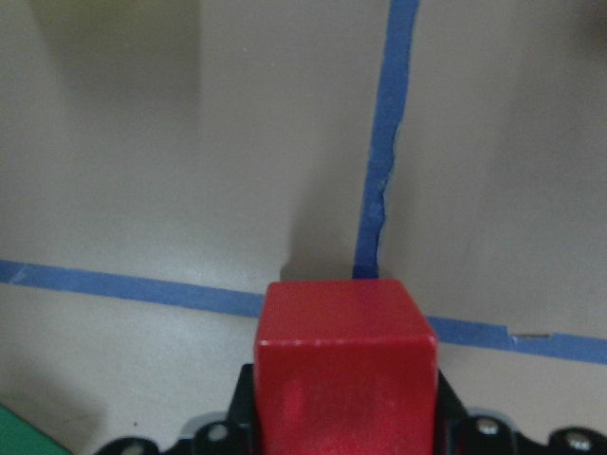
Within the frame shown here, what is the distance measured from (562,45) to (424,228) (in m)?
0.074

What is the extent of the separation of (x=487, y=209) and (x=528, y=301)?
0.125 feet

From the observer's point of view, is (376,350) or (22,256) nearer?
(376,350)

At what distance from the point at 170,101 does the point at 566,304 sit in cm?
16.1

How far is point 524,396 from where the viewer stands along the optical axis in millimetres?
168

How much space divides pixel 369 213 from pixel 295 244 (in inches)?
1.17

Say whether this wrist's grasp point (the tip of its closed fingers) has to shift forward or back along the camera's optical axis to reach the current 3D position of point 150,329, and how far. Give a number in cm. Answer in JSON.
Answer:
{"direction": "forward", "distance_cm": 1.9}

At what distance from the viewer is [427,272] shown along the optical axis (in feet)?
0.531

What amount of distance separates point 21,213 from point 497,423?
0.596ft

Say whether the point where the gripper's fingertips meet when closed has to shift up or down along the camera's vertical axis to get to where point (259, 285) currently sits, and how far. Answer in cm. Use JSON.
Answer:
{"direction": "up", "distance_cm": 3.5}

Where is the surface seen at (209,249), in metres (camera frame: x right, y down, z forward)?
(-0.037, 0.009, 0.169)

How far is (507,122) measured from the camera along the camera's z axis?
148mm

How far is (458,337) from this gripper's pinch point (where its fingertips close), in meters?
0.049

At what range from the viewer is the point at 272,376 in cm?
11.7

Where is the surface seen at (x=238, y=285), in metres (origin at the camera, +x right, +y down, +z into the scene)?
(-0.026, 0.023, 0.171)

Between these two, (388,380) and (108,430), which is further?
(108,430)

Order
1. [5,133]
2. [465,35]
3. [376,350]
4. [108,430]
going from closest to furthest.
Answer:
[376,350] < [465,35] < [5,133] < [108,430]

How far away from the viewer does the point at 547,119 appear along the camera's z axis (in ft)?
0.482

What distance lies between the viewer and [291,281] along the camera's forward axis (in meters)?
0.168

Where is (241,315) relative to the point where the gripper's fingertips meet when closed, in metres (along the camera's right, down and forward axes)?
(-0.037, -0.023, 0.013)

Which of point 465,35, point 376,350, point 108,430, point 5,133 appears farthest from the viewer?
point 108,430

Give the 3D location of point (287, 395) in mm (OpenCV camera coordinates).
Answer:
(-5, 45, 117)

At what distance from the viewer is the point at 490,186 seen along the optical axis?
0.153m

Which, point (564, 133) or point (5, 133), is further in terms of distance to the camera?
point (5, 133)

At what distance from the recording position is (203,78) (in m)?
0.156

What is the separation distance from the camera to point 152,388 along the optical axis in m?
0.184

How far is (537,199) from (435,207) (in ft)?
0.112
